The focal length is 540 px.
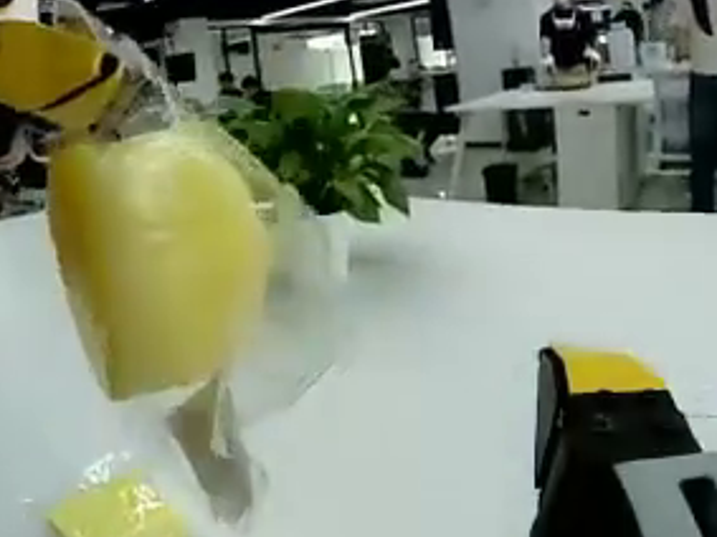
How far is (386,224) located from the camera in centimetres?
113.6

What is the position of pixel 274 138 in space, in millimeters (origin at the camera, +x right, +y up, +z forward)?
(-118, 186, 737)

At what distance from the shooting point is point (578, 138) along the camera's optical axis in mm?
2994

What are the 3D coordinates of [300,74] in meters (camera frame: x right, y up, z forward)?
(-0.621, 2.161, 5.672)

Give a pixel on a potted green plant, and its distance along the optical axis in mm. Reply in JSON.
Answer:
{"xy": [333, 148], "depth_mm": 759}

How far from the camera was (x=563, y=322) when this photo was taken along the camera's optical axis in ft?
2.16

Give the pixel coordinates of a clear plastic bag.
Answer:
(257, 312)

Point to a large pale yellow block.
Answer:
(160, 254)

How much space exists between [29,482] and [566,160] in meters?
3.22

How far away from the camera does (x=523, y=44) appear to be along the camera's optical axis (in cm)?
519.4

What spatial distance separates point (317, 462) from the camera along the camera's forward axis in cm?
47.9

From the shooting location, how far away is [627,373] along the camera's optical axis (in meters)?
0.10

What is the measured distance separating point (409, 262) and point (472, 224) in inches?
8.55

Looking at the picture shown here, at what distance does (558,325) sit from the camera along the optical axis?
2.153 feet

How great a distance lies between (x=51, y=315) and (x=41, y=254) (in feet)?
1.33

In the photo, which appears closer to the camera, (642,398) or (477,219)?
(642,398)

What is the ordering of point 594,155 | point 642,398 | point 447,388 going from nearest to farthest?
point 642,398 < point 447,388 < point 594,155

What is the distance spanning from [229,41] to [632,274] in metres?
5.55

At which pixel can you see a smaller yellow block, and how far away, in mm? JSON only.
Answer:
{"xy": [115, 525], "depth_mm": 341}

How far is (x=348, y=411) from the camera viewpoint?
1.811 ft
